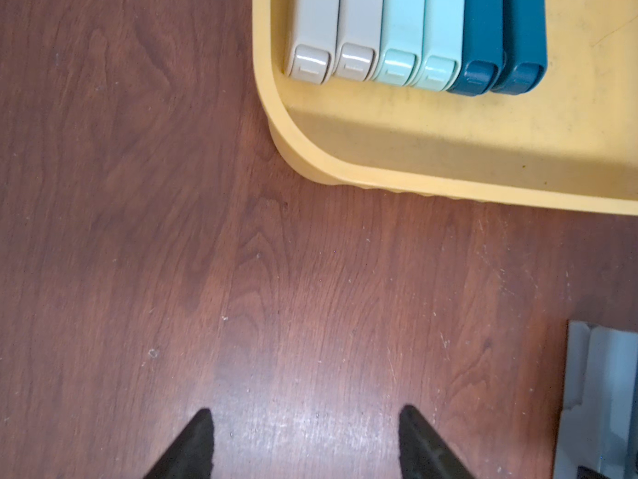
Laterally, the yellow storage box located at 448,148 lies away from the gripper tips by 10.4 centimeters right.
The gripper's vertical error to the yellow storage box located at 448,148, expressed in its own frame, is 3.8 centimeters up.
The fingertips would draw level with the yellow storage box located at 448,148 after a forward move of 17.3 centimeters.
